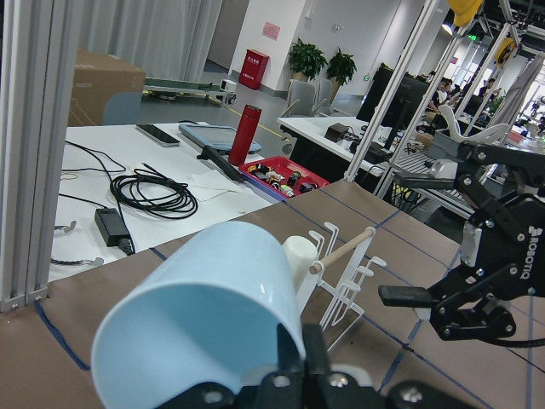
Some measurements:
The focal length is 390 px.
Estimate the distance between the camera and the point at (35, 182). Reply in plain English. About 46.6 centimetres from the camera.
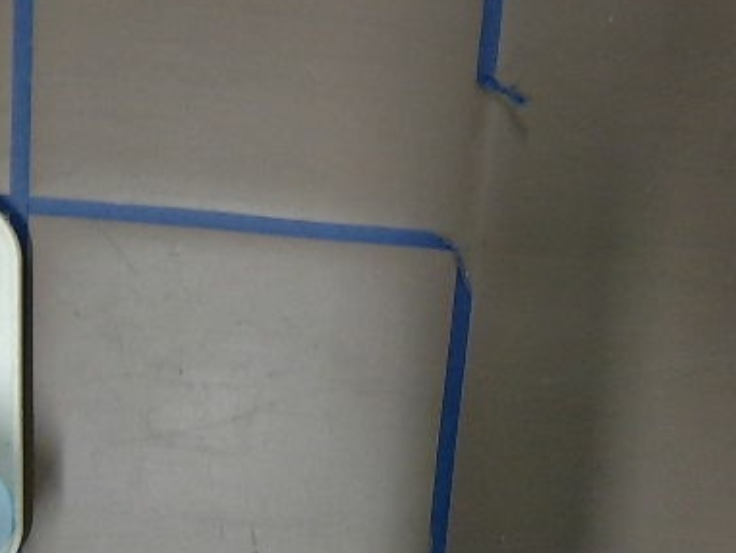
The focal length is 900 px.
Estimate the distance between the camera and the point at (362, 306). Reply in plain English. About 48.8 centimetres from the camera.
